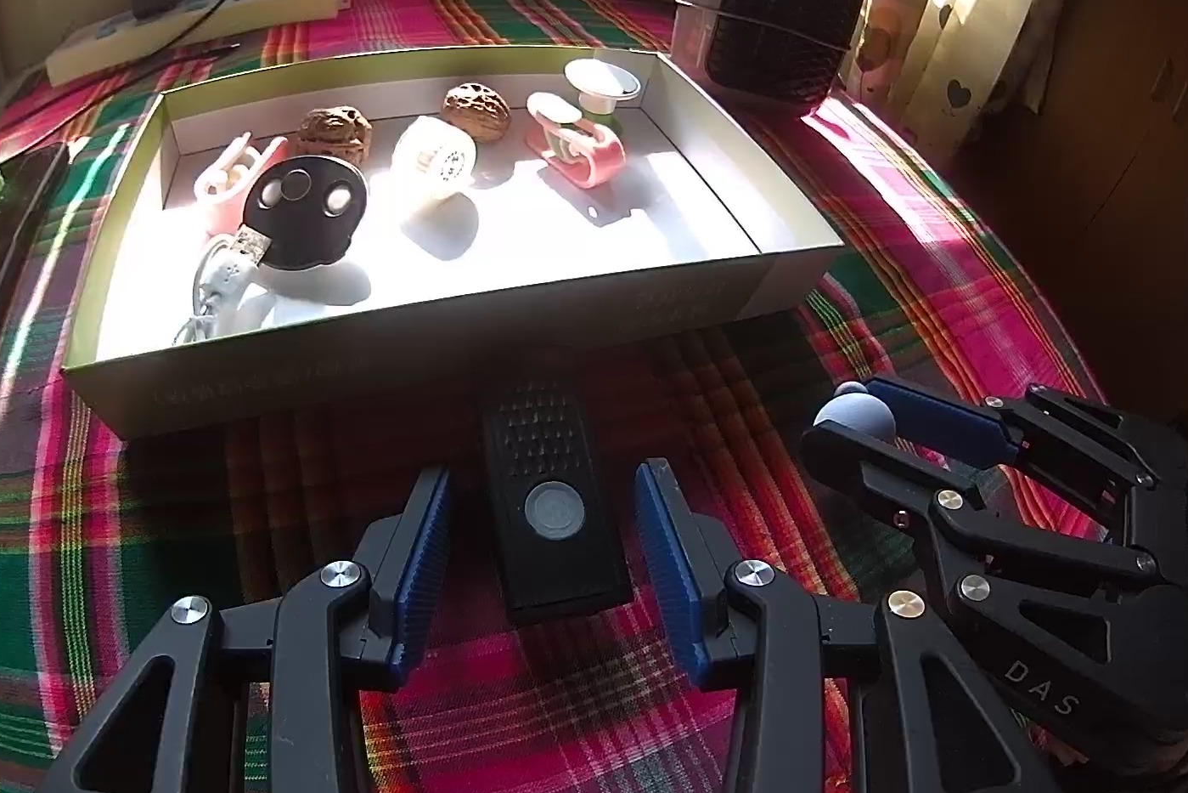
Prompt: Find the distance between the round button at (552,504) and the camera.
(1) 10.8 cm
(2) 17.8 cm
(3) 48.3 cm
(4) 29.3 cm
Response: (1) 10.8 cm

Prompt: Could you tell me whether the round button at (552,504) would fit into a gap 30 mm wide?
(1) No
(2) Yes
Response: (2) Yes

